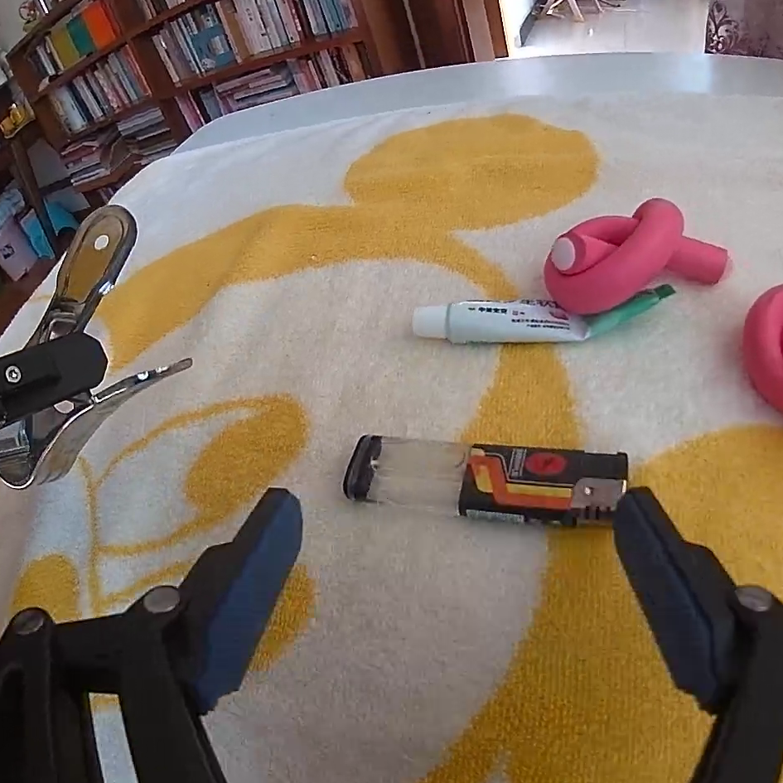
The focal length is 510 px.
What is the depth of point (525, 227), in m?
0.225
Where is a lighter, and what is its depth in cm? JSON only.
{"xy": [488, 480], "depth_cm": 13.9}
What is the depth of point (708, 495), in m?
0.128
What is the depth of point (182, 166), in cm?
40.1
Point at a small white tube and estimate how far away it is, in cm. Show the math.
Position in the image: (500, 323)
Endpoints: (413, 330), (646, 311)
Span in pixels = sqrt((646 - 413)^2 + (330 - 311)^2) = 234 px
Actual span ≈ 8.2 cm
Distance from the camera = focal length * actual span / span in pixels = 510 * 8.2 / 234 = 17.9 cm
